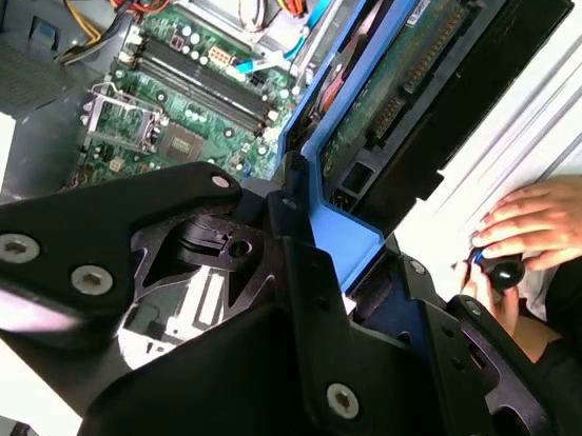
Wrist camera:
Could you check which is nearer to the camera, the point at (353, 135) or the point at (527, 248)? the point at (353, 135)
What's the depth to the point at (476, 252)? No need to be exact. approx. 49 cm
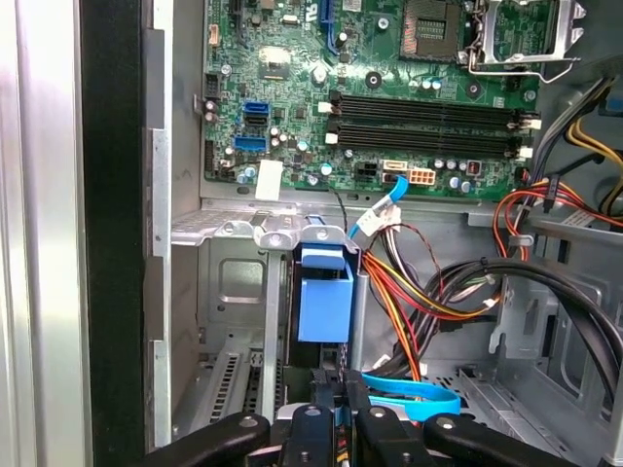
Could you check which is nearer to the camera, the point at (471, 430) or the point at (187, 153)? the point at (471, 430)
What's the depth to the point at (376, 328)? No need to be exact. approx. 32 cm
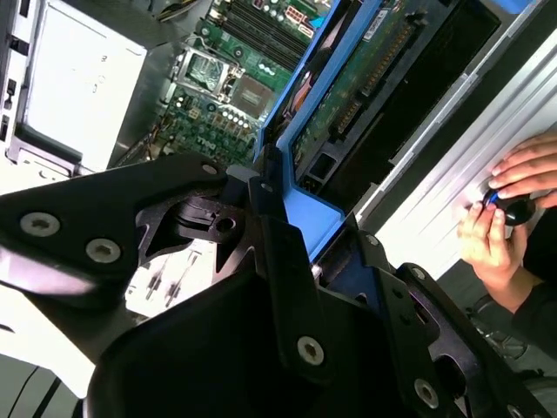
Could you check which is nearer to the camera, the point at (506, 318) or the point at (195, 87)? the point at (195, 87)
What's the depth to the point at (53, 252)? No need to be exact. approx. 6 cm
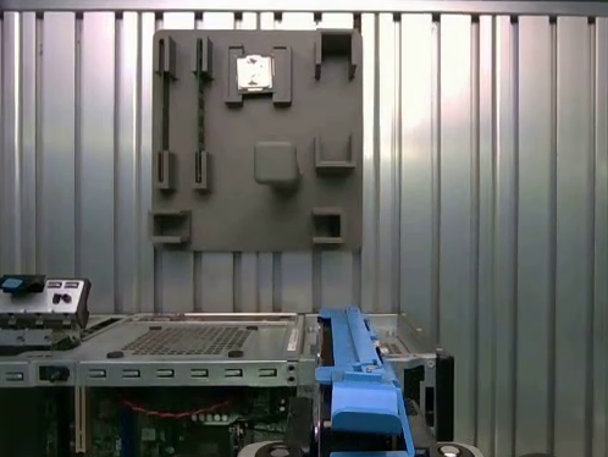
What's the depth to the point at (456, 391)? No need to be exact. approx. 48 cm
